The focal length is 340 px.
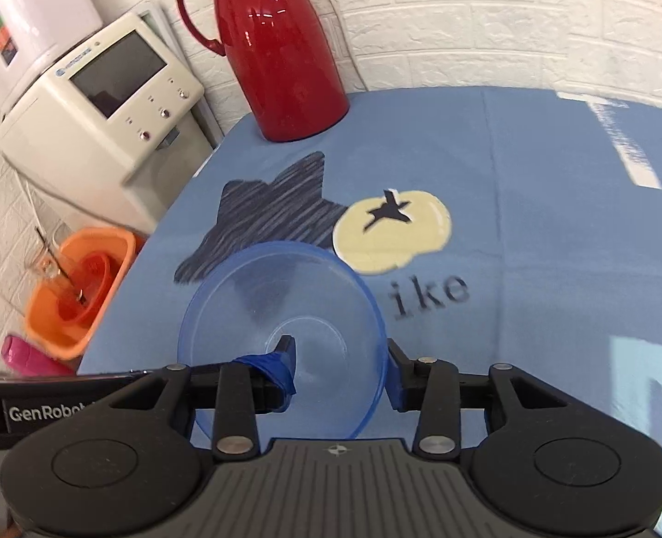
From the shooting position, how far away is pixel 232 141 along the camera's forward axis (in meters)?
0.509

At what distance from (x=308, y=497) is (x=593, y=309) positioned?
25.5 cm

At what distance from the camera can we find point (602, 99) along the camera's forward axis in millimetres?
333

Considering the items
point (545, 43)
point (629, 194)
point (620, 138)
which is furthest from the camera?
point (545, 43)

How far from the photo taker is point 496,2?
1.005ft

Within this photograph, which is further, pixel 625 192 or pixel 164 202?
pixel 164 202

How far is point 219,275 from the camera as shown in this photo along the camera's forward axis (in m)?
0.156

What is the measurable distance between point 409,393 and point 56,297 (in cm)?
75.8

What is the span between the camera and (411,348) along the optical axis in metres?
0.235

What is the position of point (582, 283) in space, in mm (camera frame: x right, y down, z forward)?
(196, 13, 217)

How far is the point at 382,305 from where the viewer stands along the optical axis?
26.3 centimetres

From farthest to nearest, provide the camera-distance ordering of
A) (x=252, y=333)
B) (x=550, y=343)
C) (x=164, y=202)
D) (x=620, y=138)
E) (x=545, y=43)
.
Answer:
(x=164, y=202) > (x=545, y=43) > (x=620, y=138) > (x=550, y=343) > (x=252, y=333)

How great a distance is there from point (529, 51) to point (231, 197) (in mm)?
453

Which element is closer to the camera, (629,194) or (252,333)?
(252,333)

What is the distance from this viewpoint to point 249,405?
0.071m

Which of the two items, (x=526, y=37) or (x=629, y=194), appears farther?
(x=526, y=37)

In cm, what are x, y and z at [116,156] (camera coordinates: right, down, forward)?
(-31.2, -16.1, 41.0)

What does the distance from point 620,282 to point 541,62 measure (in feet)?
1.115

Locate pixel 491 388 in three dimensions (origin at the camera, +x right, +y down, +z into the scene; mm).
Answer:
(41, 31, 78)

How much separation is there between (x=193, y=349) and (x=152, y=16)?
588 mm

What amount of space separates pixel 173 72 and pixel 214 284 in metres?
0.515

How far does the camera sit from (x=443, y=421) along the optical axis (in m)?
0.063

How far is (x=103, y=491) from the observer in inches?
1.45
